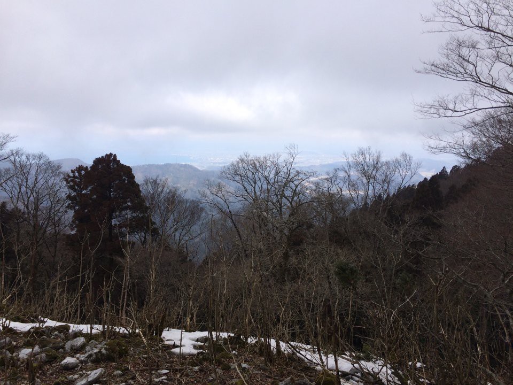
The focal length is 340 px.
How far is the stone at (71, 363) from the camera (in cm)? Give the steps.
Endpoints: (60, 363), (79, 363)
Physical size ≈ 21.3 cm
Size in the image = 79 - 60 = 19 px
Depth = focal length · physical size / size in the image = 340 · 21.3 / 19 = 381.2 cm
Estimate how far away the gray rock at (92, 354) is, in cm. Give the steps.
Endpoints: (76, 356), (108, 356)
Physical size ≈ 36.4 cm
Size in the image = 108 - 76 = 32 px
Depth = focal length · physical size / size in the image = 340 · 36.4 / 32 = 386.8 cm
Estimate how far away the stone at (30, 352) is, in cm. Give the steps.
Endpoints: (17, 357), (39, 347)
Physical size ≈ 27.4 cm
Size in the image = √((39 - 17)² + (357 - 347)²) = 24 px
Depth = focal length · physical size / size in the image = 340 · 27.4 / 24 = 388.2 cm
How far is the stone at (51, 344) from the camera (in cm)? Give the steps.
Endpoints: (39, 342), (64, 345)
Physical size ≈ 31.6 cm
Size in the image = √((64 - 39)² + (345 - 342)²) = 25 px
Depth = focal length · physical size / size in the image = 340 · 31.6 / 25 = 429.8 cm
